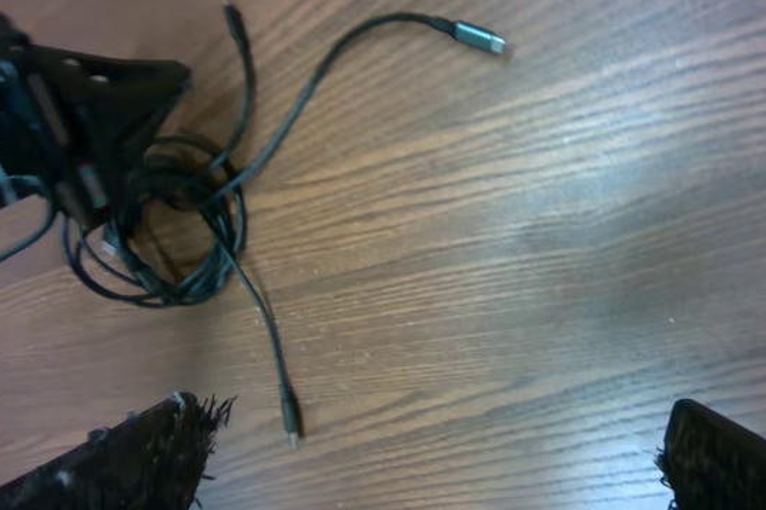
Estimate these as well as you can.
(1) What lateral and vertical jog brings the TCP onto the line toward the silver plug at [482, 37]? Report lengths in centimetres. No need to be exact.
Solution: Right: 2cm, up: 7cm
(2) Test item: indicate whether the small plug at [288, 416] is located left or right of the gripper.
Solution: Left
(3) How much farther forward along the tool axis is the small plug at [288, 416] than the fingertips? Report lengths in centimetres. No need to be exact.
Solution: 20cm
(4) How far does the camera sit from the silver plug at [482, 37]? Report lengths in centimetres. No need to be exact.
Solution: 26cm
